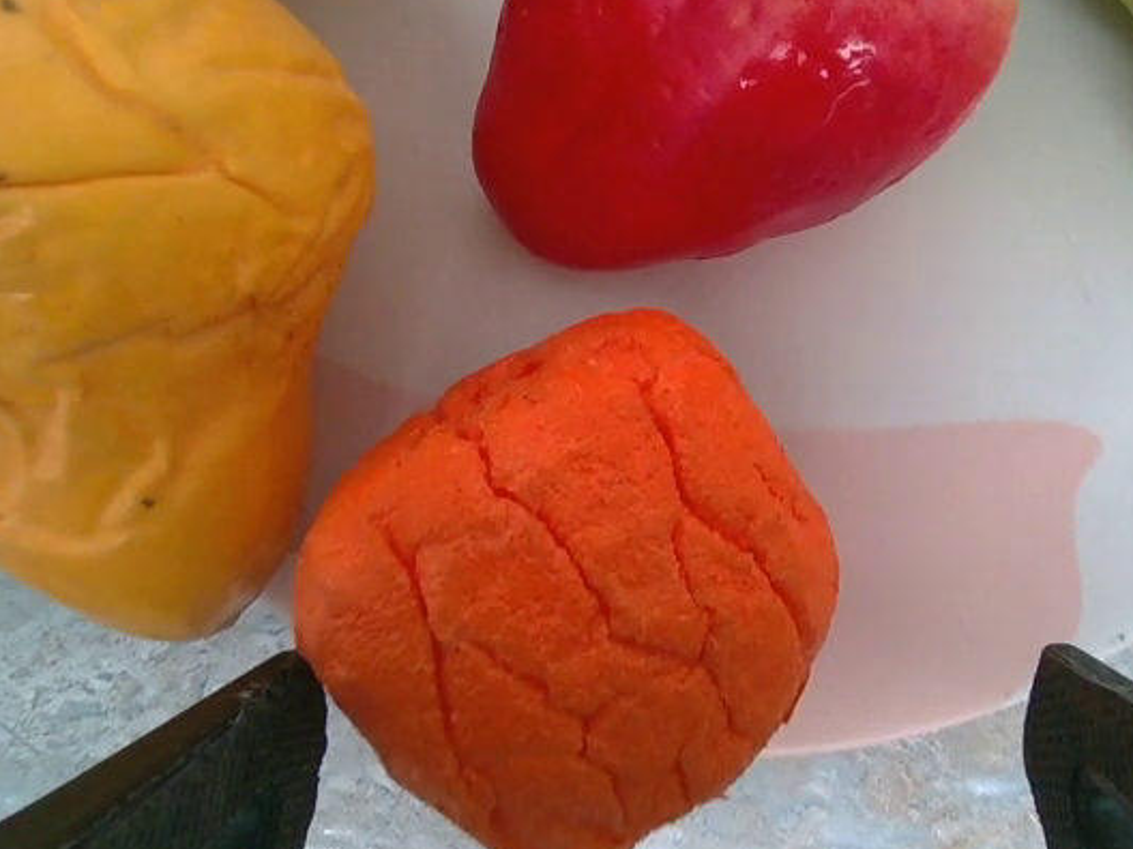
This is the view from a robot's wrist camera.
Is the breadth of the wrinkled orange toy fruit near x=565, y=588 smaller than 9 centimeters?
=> yes
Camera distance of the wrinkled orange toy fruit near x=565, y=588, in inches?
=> 3.2 inches
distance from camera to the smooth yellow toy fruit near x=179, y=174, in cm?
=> 7.9 centimeters
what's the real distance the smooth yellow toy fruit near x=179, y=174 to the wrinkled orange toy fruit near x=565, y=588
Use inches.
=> 2.1 inches
